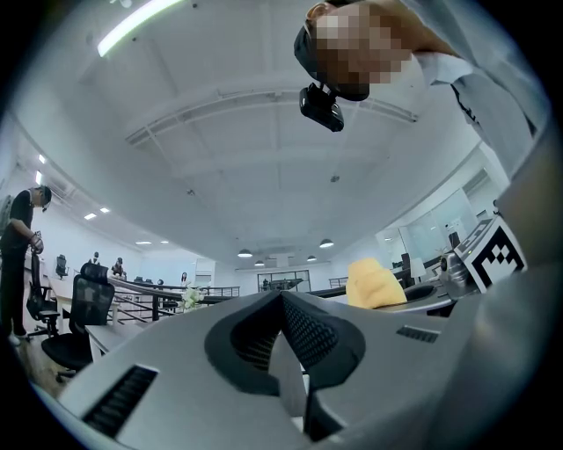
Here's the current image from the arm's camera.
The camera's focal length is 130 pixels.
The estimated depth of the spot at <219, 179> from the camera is 3.1 meters.
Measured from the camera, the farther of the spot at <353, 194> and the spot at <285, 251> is the spot at <285, 251>.
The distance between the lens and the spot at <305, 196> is 3.9 meters.
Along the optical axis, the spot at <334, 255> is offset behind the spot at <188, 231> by 2.9 meters.
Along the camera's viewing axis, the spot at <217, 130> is 2.0 meters out.
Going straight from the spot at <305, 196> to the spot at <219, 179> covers 2.4 meters.
